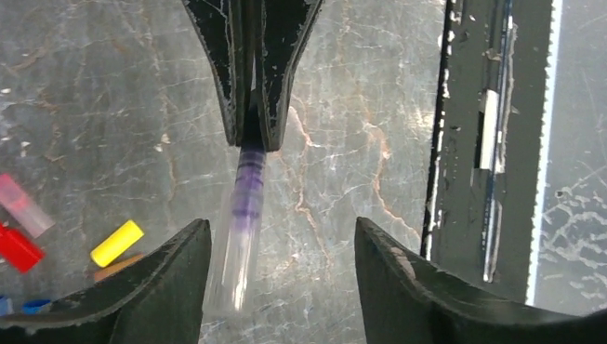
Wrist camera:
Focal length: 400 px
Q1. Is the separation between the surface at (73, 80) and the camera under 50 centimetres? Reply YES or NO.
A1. YES

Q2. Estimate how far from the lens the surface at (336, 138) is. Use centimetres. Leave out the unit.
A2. 30.2

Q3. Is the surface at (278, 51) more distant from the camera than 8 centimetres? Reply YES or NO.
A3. YES

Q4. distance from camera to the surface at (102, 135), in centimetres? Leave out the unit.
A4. 24.0

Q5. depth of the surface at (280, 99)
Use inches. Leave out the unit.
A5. 4.8

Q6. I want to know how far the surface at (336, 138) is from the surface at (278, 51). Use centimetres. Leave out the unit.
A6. 19.9

